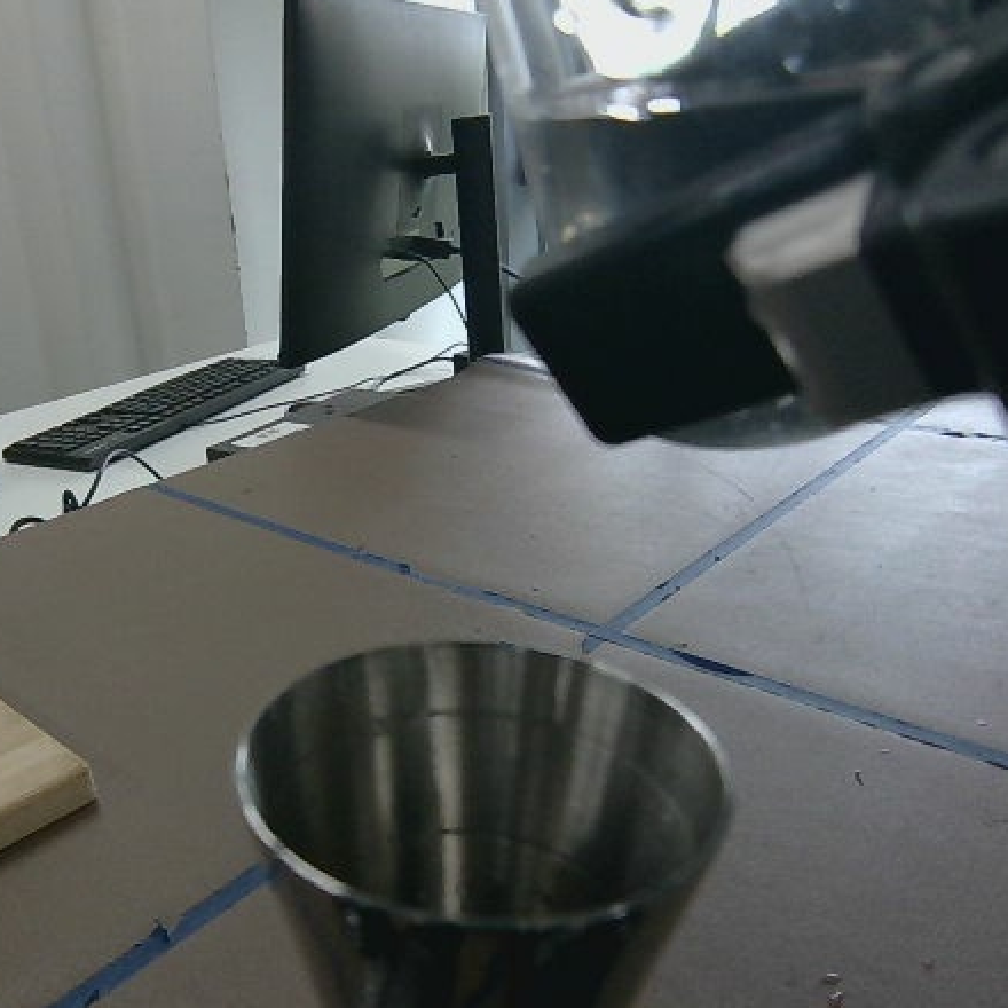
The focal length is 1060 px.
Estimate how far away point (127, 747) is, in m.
0.469
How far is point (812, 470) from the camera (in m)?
0.722
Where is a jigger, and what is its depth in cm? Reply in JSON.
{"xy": [489, 821], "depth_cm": 15.6}
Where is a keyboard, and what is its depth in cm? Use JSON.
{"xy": [156, 411], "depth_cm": 133.2}
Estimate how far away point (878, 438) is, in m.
0.770
